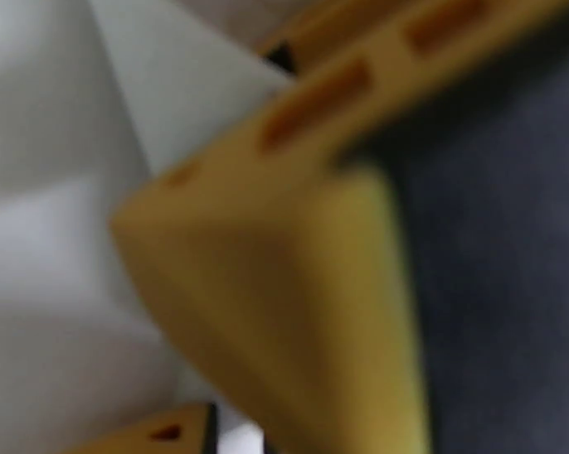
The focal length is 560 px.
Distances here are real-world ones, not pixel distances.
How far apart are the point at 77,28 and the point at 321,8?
0.034 meters

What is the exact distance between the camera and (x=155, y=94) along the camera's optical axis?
0.072 metres

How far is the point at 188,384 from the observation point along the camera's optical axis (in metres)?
0.094

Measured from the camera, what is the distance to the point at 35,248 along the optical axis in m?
0.073

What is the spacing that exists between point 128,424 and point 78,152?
47 millimetres

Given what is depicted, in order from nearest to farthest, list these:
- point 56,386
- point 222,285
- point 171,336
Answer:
1. point 222,285
2. point 171,336
3. point 56,386

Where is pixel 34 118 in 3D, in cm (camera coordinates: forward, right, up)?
(6.9, -3.4, 1.4)

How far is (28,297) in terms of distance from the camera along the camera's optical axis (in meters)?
0.073

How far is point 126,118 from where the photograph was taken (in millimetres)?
78

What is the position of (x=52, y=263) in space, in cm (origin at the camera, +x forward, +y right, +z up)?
(7.5, -3.3, -0.6)

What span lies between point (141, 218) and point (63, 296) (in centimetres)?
3.9

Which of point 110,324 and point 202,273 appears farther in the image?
point 110,324

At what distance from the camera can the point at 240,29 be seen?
0.270 feet

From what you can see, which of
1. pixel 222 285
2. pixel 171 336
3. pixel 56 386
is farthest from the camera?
pixel 56 386

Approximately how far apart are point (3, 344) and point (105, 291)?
0.059ft

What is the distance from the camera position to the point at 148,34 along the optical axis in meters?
0.070

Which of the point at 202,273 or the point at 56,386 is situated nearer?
the point at 202,273

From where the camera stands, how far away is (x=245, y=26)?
82 millimetres

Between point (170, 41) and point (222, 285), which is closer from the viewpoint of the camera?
point (222, 285)

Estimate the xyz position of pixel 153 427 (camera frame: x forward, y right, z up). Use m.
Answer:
(0.081, -0.020, -0.032)

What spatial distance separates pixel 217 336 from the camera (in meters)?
0.045

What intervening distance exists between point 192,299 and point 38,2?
49mm
